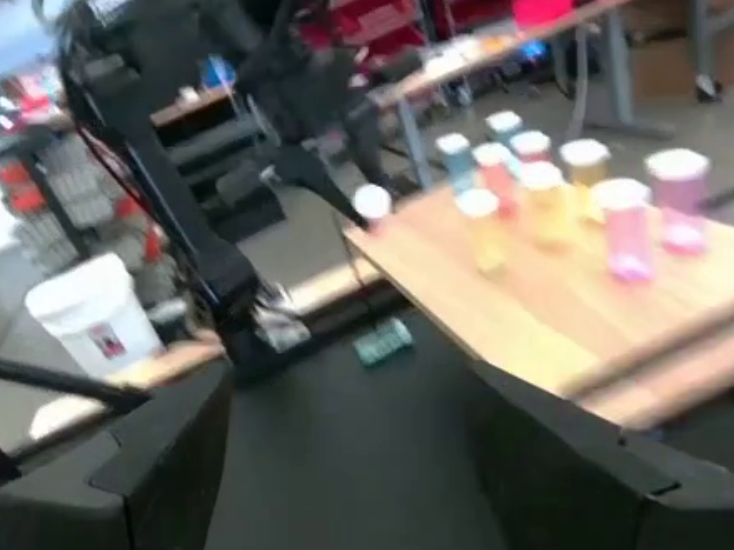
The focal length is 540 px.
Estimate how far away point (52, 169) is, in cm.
246.9
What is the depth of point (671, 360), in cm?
28.1
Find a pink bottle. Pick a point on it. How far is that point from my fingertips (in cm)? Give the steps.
Where the fingertips would meet: pixel (343, 381), depth: about 10.9 cm
Pink bottle: pixel (619, 194), depth: about 33.6 cm
Forward = object depth - fingertip depth = 33.6 - 10.9 = 22.7 cm
Right of the fingertips: about 19.6 cm
Down from the fingertips: about -7.8 cm
Total distance = sqrt(forward^2 + right^2 + down^2) = sqrt(22.7^2 + 19.6^2 + (-7.8)^2) = 31.0 cm
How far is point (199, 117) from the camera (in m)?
4.198
